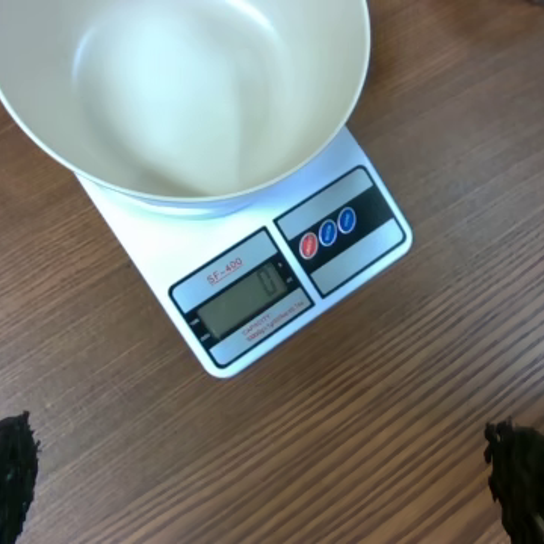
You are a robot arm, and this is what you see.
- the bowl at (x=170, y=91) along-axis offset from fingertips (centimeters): 21.5
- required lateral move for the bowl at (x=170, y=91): left
